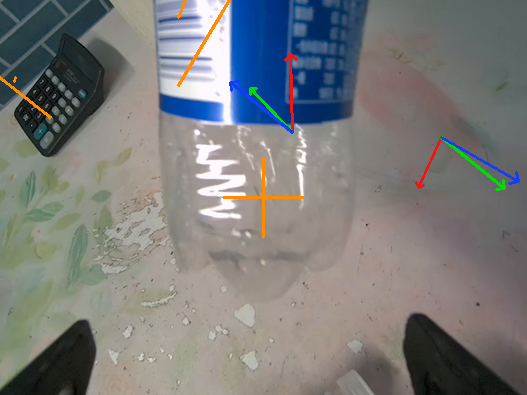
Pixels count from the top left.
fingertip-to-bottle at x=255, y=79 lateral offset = right by 3 mm
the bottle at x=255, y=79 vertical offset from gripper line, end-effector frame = up by 70 mm
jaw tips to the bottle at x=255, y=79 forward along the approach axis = 7 mm
